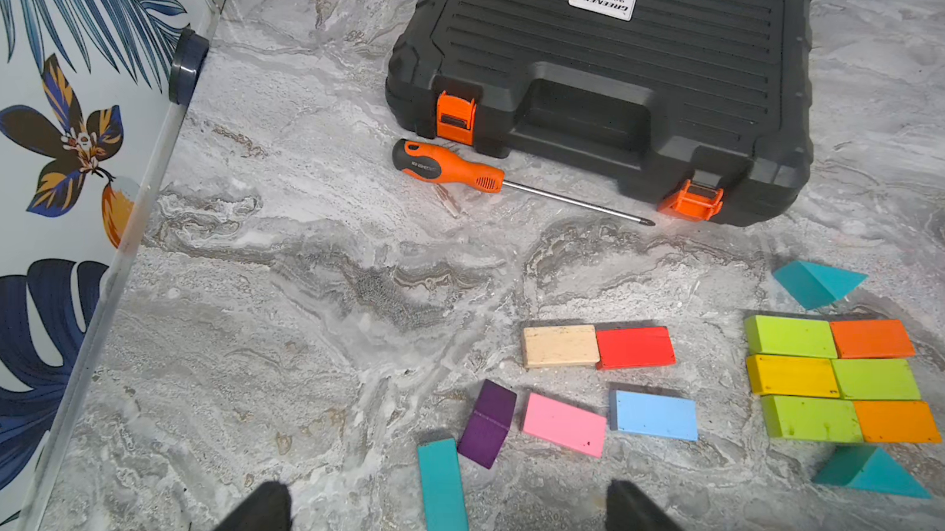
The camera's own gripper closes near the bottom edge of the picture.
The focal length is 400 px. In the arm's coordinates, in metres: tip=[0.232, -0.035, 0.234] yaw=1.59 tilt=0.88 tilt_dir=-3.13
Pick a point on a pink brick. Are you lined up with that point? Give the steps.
Pink brick: pixel (557, 422)
Where the gripper would land, going straight down: (445, 477)
Error right in the picture ≈ 0.086 m
Error up in the picture ≈ 0.036 m
Picture right, in the arm's axes = (cos(yaw), sin(yaw)) = (cos(1.59), sin(1.59)) = (-0.019, 1.000)
Picture up, in the arm's axes = (-sin(yaw), cos(yaw)) = (-1.000, -0.019)
Move = error right · picture right + error up · picture up = 0.086 · (-0.019, 1.000) + 0.036 · (-1.000, -0.019) = (-0.038, 0.085) m
New position = tip + move = (0.232, -0.035) + (-0.038, 0.085) = (0.194, 0.050) m
Length of the move = √((-0.038)² + 0.085²) = 0.093 m
Lined up (within 0.02 m)? 0.093 ≥ 0.02, so no
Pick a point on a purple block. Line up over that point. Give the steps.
Purple block: pixel (490, 420)
Where the gripper would land, going straight down: (445, 477)
Error right in the picture ≈ 0.033 m
Error up in the picture ≈ 0.036 m
Picture right, in the arm's axes = (cos(yaw), sin(yaw)) = (cos(1.59), sin(1.59)) = (-0.019, 1.000)
Picture up, in the arm's axes = (-sin(yaw), cos(yaw)) = (-1.000, -0.019)
Move = error right · picture right + error up · picture up = 0.033 · (-0.019, 1.000) + 0.036 · (-1.000, -0.019) = (-0.037, 0.032) m
New position = tip + move = (0.232, -0.035) + (-0.037, 0.032) = (0.195, -0.003) m
Length of the move = √((-0.037)² + 0.032²) = 0.049 m
Already lined up (within 0.02 m)? 0.049 ≥ 0.02, so no
